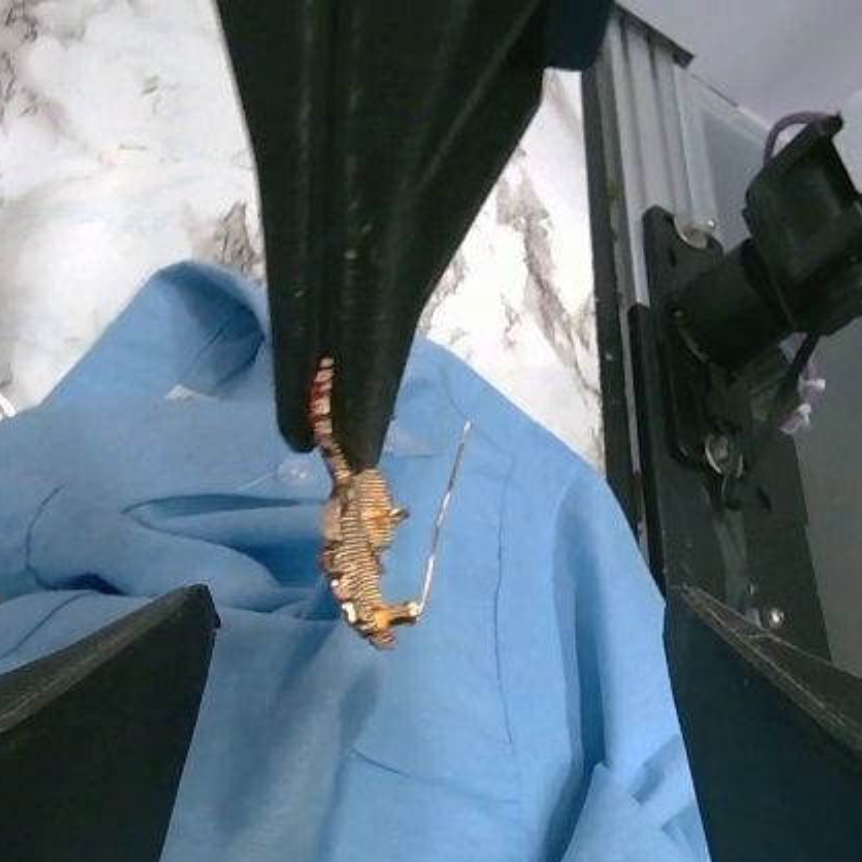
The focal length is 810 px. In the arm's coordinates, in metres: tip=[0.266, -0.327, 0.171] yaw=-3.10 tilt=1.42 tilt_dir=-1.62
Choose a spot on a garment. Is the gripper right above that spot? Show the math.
Garment: pixel (452, 809)
Spot straight below the gripper: (216, 760)
Gap right in the image ≈ 0.083 m
Gap up in the image ≈ -0.009 m
Image right, in the arm's axes = (cos(yaw), sin(yaw)) = (cos(-3.10), sin(-3.10)) = (-0.999, -0.042)
Image up, in the arm's axes = (-sin(yaw), cos(yaw)) = (0.042, -0.999)
Move = gap right × image right + gap up × image up = 0.083 × (-0.999, -0.042) + (-0.009) × (0.042, -0.999) = (-0.083, 0.006) m
New position = tip + move = (0.266, -0.327) + (-0.083, 0.006) = (0.183, -0.321) m
Length of the move = √((-0.083)² + 0.006²) = 0.083 m
Lined up (within 0.02 m)? 0.083 ≥ 0.02, so no
